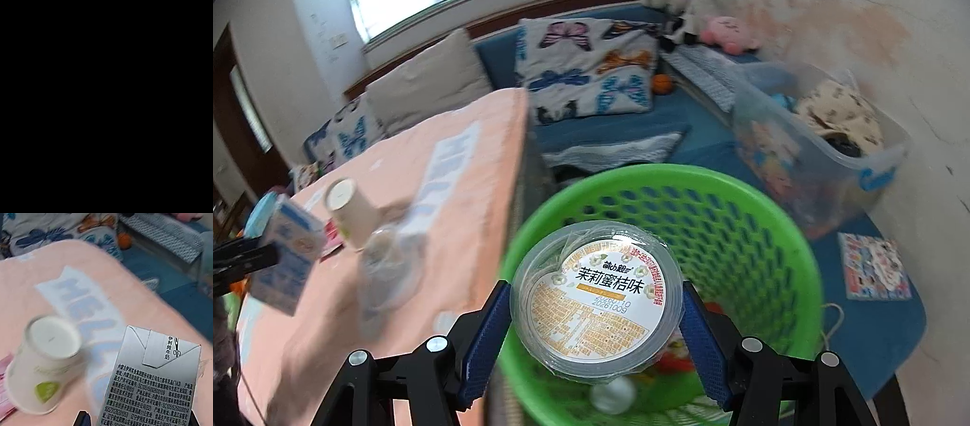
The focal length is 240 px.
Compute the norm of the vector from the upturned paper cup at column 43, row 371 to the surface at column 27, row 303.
0.214 meters
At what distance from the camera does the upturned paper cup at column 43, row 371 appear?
0.200 meters
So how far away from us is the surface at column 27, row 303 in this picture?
0.387 meters
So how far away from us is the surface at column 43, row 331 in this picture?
0.214 meters
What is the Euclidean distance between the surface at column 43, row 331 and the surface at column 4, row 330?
0.156 meters
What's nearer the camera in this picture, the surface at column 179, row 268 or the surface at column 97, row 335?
The surface at column 97, row 335
